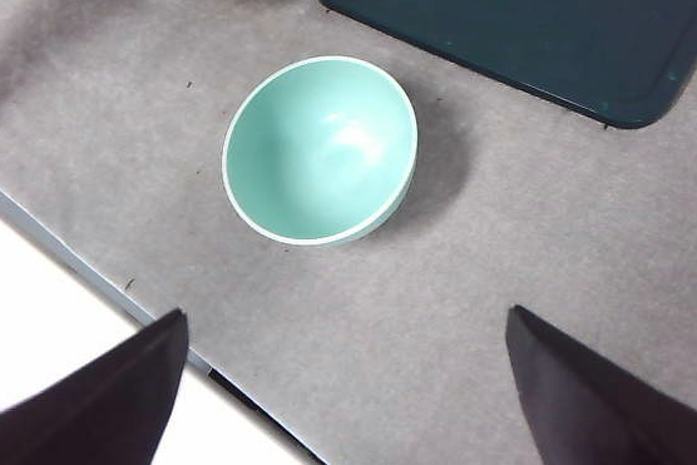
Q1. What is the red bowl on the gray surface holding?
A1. The bowl is mint green, not red, and it is empty.

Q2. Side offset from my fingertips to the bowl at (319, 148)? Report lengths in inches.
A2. left: 0.8

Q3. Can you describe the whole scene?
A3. An empty mint-green bowl with a pale rim sits on a gray, slightly speckled surface. Part of a dark, flat object with a rounded corner shows at the top right, and two dark gripper fingers reach in from the bottom corners. A bright white area lies beyond the surface's edge at the lower left.

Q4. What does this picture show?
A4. It shows a gripper's view of a light green bowl on a gray surface, with part of a dark flat object nearby.

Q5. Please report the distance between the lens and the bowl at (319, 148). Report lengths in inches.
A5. 15.2

